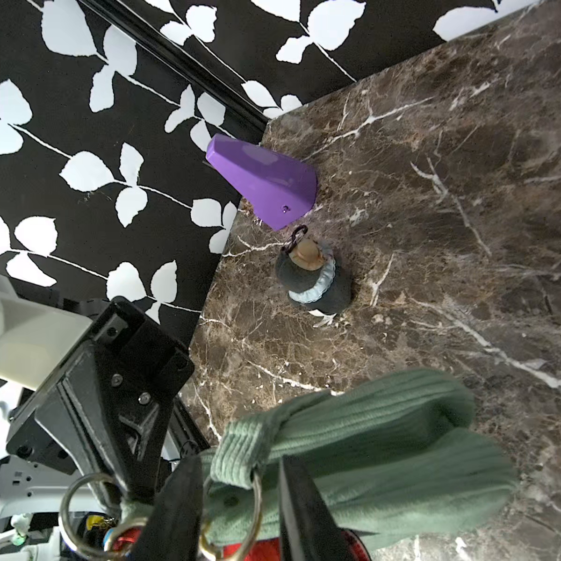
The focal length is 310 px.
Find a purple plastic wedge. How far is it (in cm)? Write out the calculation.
Position in the image: (278, 182)
Edge pixels: (238, 140), (304, 214)
Size in the image = sqrt((304 - 238)^2 + (214 - 140)^2) = 99 px
Actual size ≈ 16.8 cm
Distance from the camera = focal length * actual size / size in the image = 310 * 16.8 / 99 = 52.6 cm
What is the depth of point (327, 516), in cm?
6.8
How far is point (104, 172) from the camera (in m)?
0.707
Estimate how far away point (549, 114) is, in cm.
31.2
